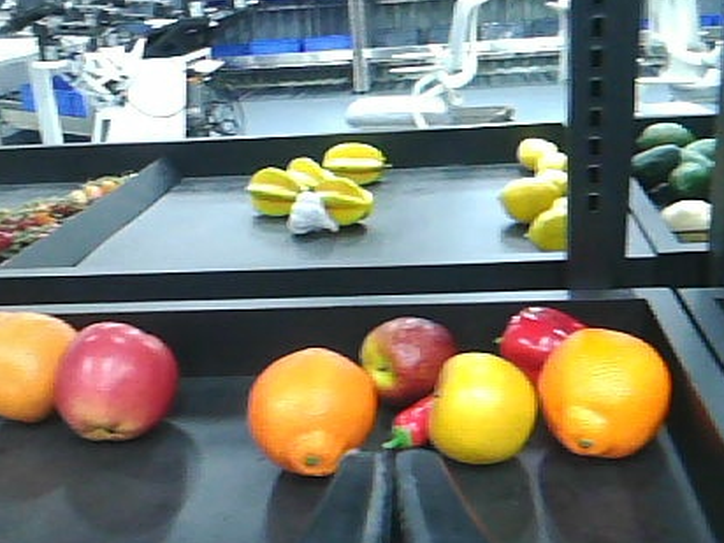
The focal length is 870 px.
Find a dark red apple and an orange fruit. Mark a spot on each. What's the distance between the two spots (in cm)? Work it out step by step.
Dark red apple: pixel (116, 375), depth ≈ 68.5 cm
Orange fruit: pixel (311, 401), depth ≈ 62.2 cm
Offset across the image ≈ 15.9 cm
Depth offset = 68.5 - 62.2 = 6.3 cm
Distance = √(offset across the image² + depth offset²) = √(15.9² + 6.3²) = 17.1 cm
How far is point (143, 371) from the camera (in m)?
0.696
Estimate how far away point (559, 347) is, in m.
0.657
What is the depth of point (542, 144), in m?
1.439
